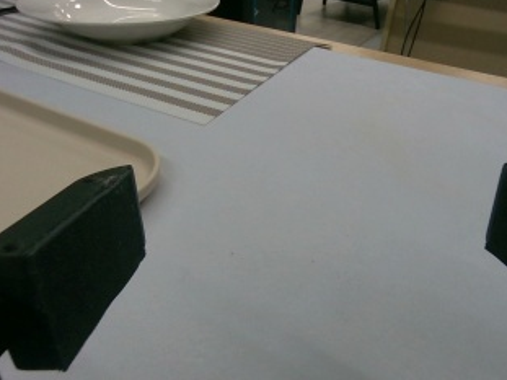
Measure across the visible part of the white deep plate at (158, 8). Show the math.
Physical span: about 16.2 cm
Edges: (28, 16), (196, 16)
Span in pixels = 196 - 28 = 168 px
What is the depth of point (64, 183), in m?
0.200
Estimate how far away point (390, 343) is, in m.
0.140
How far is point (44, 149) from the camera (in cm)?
22.4
